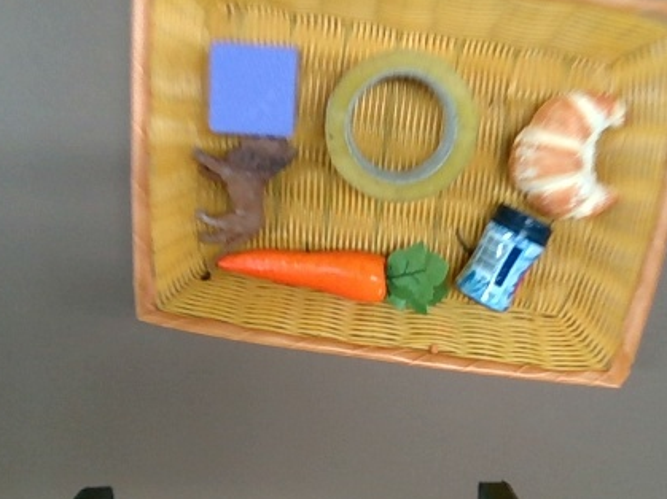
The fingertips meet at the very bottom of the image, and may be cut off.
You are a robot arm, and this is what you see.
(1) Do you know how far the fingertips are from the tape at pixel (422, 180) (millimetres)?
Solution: 343
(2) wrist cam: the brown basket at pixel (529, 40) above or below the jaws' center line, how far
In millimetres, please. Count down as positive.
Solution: -196
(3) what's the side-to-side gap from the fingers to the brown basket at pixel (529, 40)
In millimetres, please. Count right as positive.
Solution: 156
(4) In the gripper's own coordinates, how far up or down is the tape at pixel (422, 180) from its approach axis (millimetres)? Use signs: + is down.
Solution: -92
